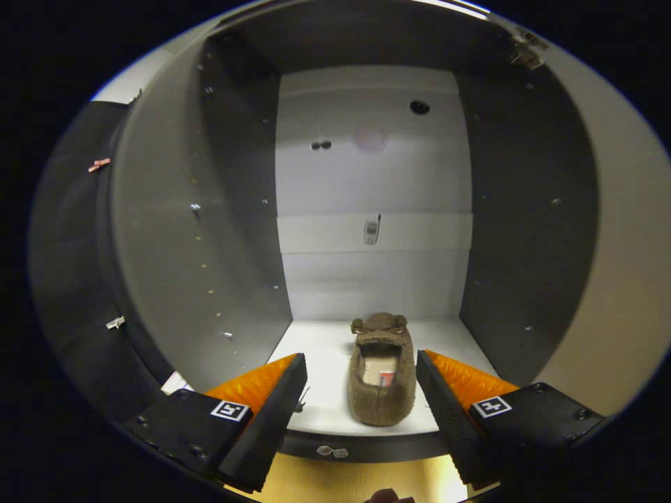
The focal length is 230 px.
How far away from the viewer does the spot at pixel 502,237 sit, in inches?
9.6 in

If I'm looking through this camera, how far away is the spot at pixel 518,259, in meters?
0.206 m

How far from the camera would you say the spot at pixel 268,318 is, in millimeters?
334 mm

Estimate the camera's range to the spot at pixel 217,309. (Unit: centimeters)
21.5 cm

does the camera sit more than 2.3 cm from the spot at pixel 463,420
yes

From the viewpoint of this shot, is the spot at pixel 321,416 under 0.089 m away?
no

